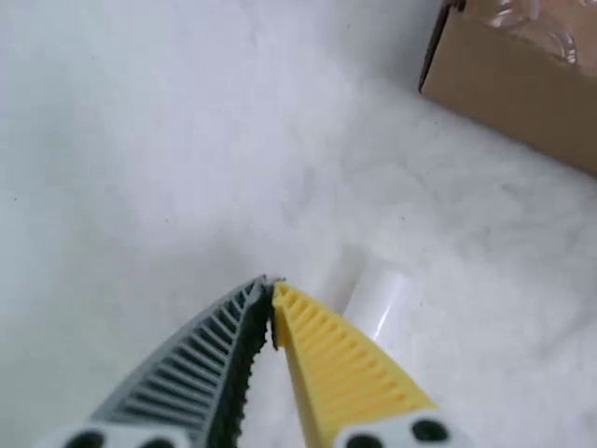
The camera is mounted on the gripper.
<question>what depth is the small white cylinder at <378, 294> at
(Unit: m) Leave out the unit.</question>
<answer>0.153</answer>
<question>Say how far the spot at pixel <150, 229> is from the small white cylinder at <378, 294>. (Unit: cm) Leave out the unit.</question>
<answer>10.3</answer>
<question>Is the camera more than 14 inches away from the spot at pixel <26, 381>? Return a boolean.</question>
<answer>False</answer>
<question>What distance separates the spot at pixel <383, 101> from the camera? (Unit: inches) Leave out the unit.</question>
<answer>6.9</answer>
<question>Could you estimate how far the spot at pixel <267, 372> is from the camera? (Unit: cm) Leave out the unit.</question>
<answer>16.3</answer>
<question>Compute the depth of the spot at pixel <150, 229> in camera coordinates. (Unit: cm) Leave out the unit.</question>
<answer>18.7</answer>
